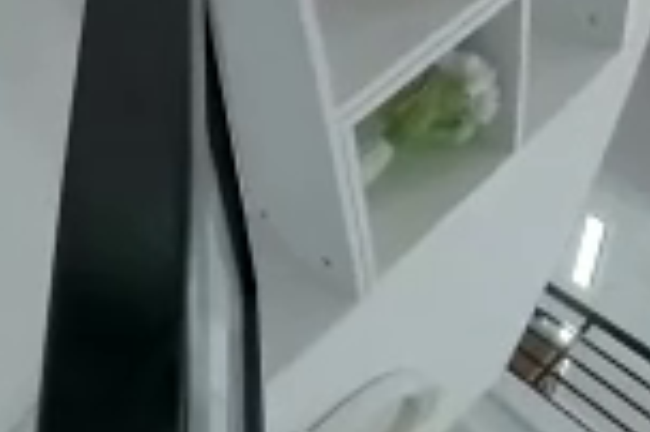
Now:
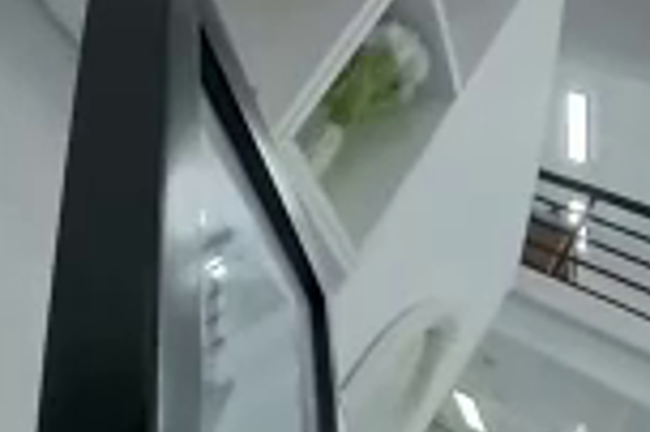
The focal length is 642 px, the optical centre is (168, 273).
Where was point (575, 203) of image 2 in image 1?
[571, 322]
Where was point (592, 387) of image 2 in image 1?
out of view
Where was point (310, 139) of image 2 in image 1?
[363, 144]
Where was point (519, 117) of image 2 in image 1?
[559, 199]
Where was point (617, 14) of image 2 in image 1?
out of view
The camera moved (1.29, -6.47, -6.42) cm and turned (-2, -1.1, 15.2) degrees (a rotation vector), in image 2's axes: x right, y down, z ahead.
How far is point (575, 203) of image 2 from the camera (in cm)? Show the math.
In image 1: (571, 322)
Lens distortion: too large to triangulate
Depth ≈ 443.8 cm
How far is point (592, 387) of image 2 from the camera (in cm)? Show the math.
In image 1: out of view, so can't triangulate
Depth ≈ 377.4 cm
